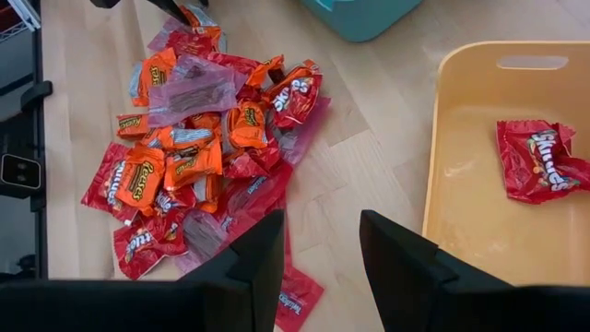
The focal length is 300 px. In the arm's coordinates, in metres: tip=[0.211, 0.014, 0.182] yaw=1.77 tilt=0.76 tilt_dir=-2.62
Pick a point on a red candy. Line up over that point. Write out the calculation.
Red candy: pixel (546, 174)
Where the gripper would land: (365, 255)
Offset right in the image ≈ 0.153 m
Offset up in the image ≈ 0.061 m
Image right, in the arm's axes = (cos(yaw), sin(yaw)) = (cos(1.77), sin(1.77)) = (-0.198, 0.980)
Image up, in the arm's axes = (-sin(yaw), cos(yaw)) = (-0.980, -0.198)
Move = offset right * image right + offset up * image up = 0.153 * (-0.198, 0.980) + 0.061 * (-0.980, -0.198) = (-0.090, 0.138) m
Goal = tip + move = (0.211, 0.014) + (-0.090, 0.138) = (0.121, 0.152) m
Length of the move = sqrt((-0.090)^2 + 0.138^2) = 0.165 m
Already lined up (within 0.02 m)? 0.165 >= 0.02, so no
